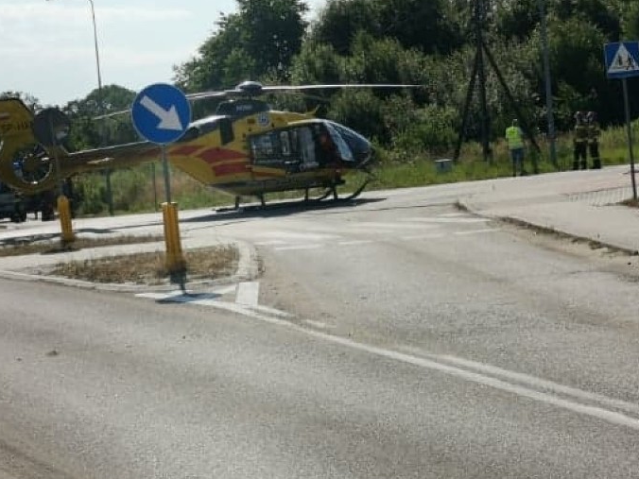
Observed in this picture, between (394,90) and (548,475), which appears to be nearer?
(548,475)

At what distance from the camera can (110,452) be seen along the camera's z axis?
7849 mm

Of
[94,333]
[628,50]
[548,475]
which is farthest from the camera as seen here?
[628,50]

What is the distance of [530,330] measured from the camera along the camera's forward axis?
436 inches

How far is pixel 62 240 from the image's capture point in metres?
23.9

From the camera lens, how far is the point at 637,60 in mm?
20194

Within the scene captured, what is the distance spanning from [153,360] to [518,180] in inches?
910

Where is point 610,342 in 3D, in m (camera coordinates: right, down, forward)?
(2.35, 0.83, 10.21)

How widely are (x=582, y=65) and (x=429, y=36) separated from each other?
57.1ft

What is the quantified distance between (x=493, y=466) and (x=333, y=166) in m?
25.4

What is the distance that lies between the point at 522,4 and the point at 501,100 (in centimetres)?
1305

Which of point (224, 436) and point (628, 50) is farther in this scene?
point (628, 50)

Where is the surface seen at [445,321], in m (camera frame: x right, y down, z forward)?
(1.18, 0.77, 11.84)

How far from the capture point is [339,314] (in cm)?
1273

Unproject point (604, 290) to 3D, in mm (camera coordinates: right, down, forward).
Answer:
(2967, 531, 13181)

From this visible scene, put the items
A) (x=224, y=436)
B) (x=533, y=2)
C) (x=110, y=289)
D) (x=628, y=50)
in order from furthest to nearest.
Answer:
(x=533, y=2)
(x=628, y=50)
(x=110, y=289)
(x=224, y=436)

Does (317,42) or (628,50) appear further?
(317,42)

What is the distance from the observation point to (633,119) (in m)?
57.1

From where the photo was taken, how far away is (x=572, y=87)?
2337 inches

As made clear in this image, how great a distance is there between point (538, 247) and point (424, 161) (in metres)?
34.7

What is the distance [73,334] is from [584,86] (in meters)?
49.8

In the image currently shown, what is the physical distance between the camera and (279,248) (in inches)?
792

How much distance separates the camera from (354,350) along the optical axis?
1067cm
